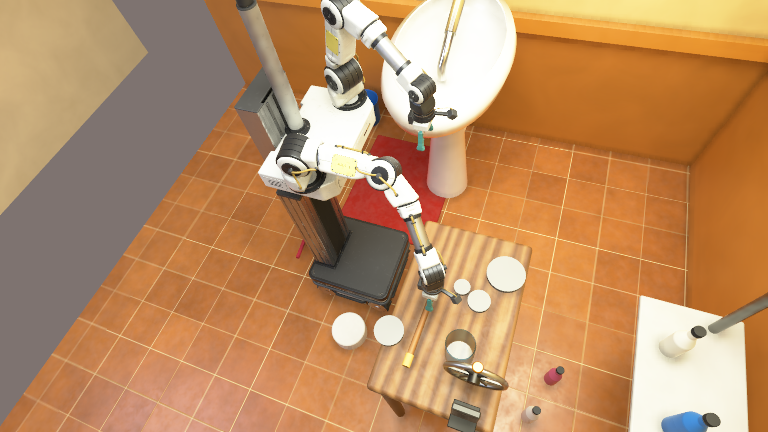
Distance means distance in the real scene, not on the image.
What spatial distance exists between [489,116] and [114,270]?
8.518 ft

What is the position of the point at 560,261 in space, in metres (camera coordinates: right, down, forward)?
(0.982, 0.253, 2.378)

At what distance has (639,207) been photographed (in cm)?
249.3

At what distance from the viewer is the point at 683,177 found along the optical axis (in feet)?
8.403

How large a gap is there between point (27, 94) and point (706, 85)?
13.848 feet

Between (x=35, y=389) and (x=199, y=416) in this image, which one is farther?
(x=35, y=389)

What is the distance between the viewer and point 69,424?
7.304ft

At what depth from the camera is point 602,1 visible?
1.980 meters

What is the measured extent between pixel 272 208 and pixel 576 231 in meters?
1.871

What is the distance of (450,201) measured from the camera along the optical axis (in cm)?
266.2

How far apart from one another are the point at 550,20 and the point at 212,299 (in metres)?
2.362

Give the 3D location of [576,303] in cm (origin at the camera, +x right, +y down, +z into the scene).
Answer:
(101.3, 46.1, 224.9)

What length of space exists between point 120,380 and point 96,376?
0.495ft

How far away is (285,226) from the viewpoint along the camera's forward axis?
2.706 m

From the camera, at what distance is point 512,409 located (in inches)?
79.80

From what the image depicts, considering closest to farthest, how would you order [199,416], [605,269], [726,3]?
1. [726,3]
2. [199,416]
3. [605,269]

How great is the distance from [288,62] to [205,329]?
1.893m

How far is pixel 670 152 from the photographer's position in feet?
8.408

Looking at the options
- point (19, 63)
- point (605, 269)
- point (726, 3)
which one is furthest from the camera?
point (19, 63)

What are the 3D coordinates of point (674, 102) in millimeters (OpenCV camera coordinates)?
(1550, -606, 2280)

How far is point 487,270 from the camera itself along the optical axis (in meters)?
1.473

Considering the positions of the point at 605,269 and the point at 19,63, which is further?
the point at 19,63
